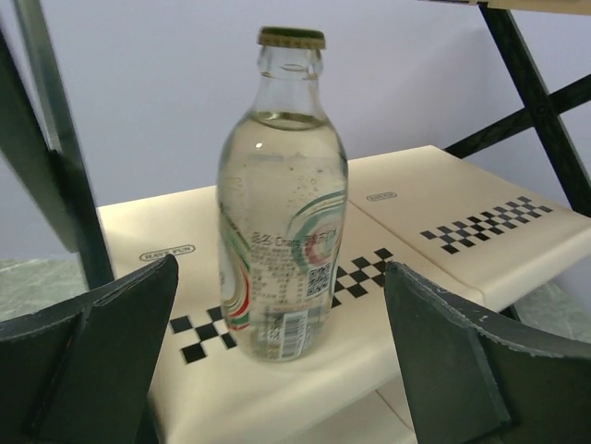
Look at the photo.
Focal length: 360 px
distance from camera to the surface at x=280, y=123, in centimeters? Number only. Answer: 15.0
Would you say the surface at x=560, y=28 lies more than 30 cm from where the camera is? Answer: yes
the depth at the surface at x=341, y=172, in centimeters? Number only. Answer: 16.6
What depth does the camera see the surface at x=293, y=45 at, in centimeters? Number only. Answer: 14.0
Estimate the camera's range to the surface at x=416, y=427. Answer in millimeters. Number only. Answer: 108
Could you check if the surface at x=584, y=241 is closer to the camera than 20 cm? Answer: no
